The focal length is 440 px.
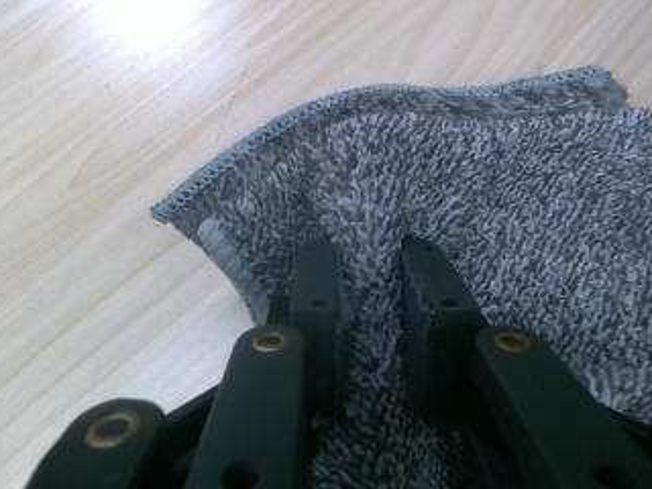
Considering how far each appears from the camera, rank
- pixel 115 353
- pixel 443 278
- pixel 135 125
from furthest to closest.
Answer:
pixel 135 125
pixel 115 353
pixel 443 278

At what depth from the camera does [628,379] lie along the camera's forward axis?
0.104 m

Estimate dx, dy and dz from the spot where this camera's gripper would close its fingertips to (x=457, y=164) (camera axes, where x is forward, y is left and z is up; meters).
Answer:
(0.014, -0.029, 0.031)

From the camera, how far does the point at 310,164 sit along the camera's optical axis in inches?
5.03

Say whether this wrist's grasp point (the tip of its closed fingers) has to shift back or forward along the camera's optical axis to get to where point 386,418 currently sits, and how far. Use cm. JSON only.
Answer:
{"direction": "back", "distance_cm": 2.5}

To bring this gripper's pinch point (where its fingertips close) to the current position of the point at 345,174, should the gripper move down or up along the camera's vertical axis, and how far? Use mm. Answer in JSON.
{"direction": "up", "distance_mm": 27}

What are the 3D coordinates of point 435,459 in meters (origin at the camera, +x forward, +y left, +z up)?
(0.087, -0.022, -0.043)

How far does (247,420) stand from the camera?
0.182 feet

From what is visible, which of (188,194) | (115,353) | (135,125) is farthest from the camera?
(135,125)

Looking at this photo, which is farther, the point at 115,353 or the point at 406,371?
the point at 115,353

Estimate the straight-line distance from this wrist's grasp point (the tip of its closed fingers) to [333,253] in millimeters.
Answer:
17

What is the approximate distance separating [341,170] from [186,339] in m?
0.087

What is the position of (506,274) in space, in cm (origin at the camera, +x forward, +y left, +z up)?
(11.5, -4.7, -0.8)

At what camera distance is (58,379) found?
15.8 centimetres

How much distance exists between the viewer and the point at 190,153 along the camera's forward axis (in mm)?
187

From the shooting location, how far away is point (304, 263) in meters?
0.094

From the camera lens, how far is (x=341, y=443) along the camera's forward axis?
8.5 cm

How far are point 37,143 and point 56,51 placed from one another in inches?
1.96

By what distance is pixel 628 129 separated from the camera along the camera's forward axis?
0.139 m

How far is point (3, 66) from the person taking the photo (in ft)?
0.669

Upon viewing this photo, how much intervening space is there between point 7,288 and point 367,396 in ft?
0.505

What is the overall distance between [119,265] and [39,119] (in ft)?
0.269

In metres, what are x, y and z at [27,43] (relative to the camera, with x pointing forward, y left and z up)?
(0.208, 0.142, 0.095)

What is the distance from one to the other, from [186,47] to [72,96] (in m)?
0.056

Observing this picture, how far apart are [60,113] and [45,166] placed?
0.027m

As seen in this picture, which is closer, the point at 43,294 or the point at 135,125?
the point at 43,294

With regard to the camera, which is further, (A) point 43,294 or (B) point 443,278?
(A) point 43,294
